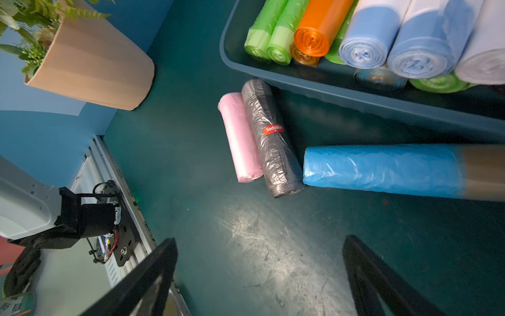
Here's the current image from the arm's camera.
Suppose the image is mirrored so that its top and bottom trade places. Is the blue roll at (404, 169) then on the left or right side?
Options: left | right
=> right
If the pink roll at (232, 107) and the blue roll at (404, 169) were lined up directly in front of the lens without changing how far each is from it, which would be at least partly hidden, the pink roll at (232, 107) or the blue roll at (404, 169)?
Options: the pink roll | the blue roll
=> the pink roll
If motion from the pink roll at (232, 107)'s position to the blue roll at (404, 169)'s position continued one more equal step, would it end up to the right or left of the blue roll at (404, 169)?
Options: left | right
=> right
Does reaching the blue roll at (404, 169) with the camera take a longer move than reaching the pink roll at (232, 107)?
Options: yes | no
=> no
